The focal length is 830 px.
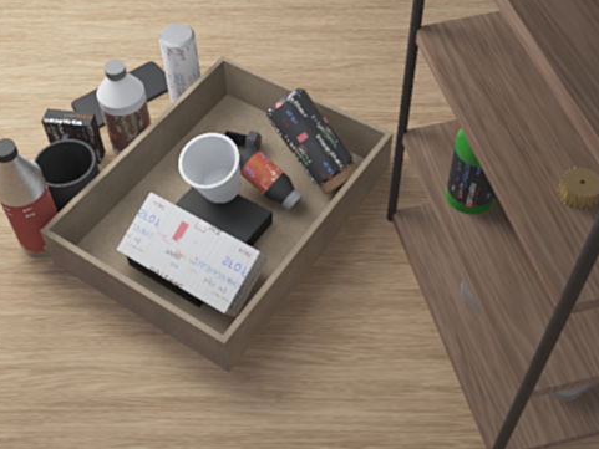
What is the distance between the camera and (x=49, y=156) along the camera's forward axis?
1153 mm

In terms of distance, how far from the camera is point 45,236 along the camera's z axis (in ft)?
3.524

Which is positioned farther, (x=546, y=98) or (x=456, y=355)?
(x=456, y=355)

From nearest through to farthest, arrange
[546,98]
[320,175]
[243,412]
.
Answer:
[546,98] → [243,412] → [320,175]

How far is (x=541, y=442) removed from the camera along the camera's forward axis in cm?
95.8

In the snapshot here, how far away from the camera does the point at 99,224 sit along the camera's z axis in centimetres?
116.6

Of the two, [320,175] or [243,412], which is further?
[320,175]

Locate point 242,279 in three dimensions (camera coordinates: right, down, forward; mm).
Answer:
(-72, 69, 1040)

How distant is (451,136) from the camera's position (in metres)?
1.021

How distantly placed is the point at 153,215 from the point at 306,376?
11.48 inches

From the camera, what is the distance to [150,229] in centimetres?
108.9

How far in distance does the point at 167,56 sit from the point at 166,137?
0.395 feet

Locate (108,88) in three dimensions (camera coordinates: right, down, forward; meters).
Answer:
(-0.267, -0.190, 1.149)

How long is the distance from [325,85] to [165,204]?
382 millimetres

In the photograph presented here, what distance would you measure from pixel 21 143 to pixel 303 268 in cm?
50.1

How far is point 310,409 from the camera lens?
3.281ft

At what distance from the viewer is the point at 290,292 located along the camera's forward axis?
109.7cm
